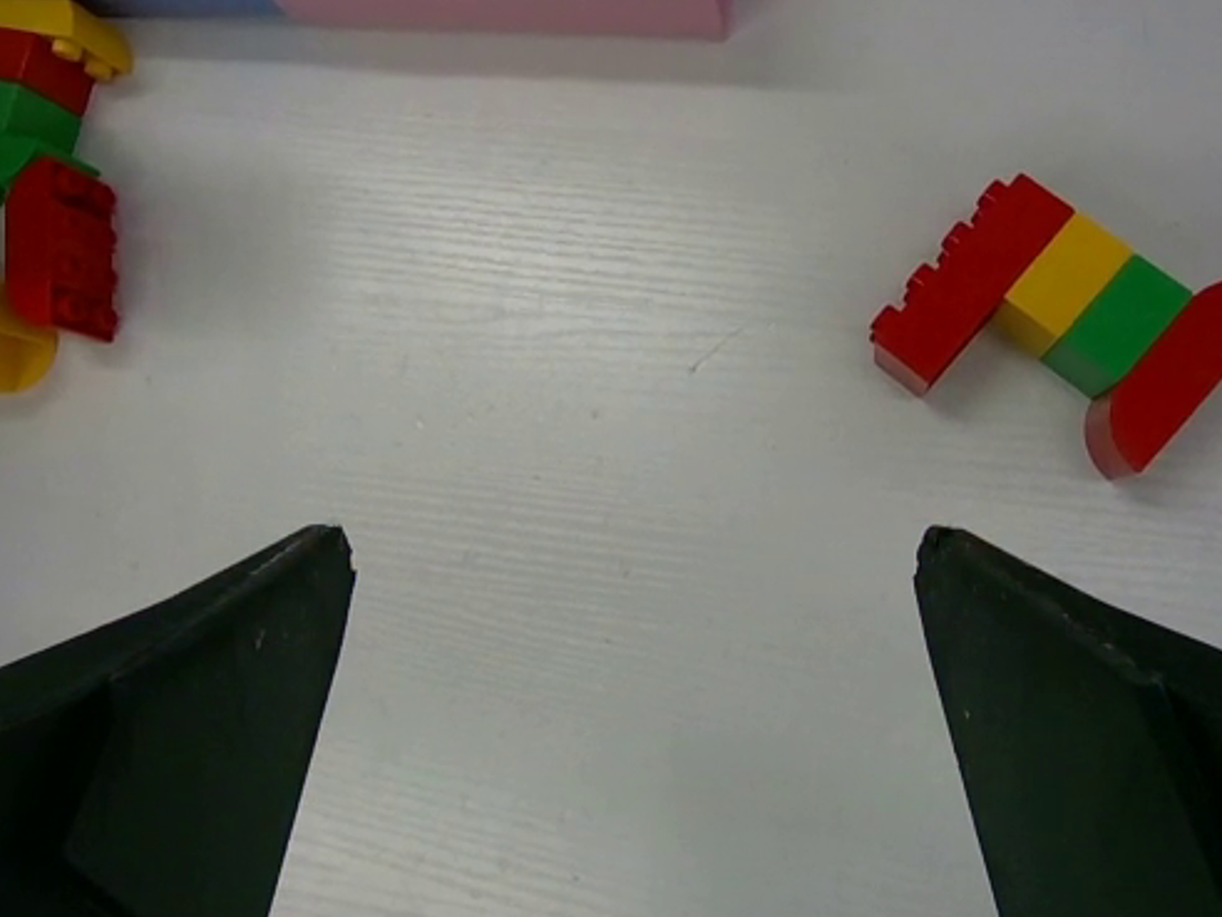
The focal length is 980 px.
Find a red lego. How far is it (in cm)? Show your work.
Position in the image: (58, 205)
Edge pixels: (62, 162), (62, 326)
Apparent span = 326 - 162 = 164 px
Actual span ≈ 6.0 cm
Distance = focal length × actual span / apparent span = 980 × 6.0 / 164 = 35.9 cm
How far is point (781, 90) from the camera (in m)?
0.324
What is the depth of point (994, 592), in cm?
11.5
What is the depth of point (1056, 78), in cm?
30.5
